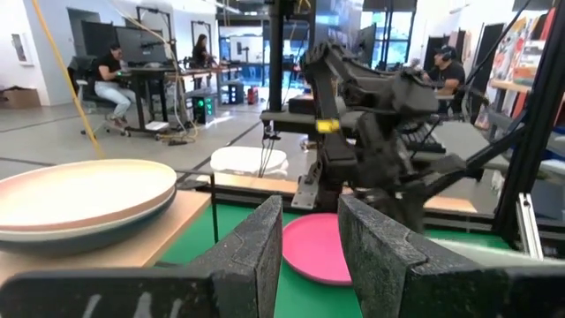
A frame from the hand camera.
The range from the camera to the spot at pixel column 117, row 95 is 370 centimeters.
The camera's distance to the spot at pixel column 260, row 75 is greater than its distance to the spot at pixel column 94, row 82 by 130 centimeters.
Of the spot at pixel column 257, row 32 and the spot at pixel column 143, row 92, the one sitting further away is the spot at pixel column 257, row 32.
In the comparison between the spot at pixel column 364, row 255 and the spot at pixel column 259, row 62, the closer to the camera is the spot at pixel column 364, row 255.
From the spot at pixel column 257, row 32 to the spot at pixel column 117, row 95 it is 238 centimeters.
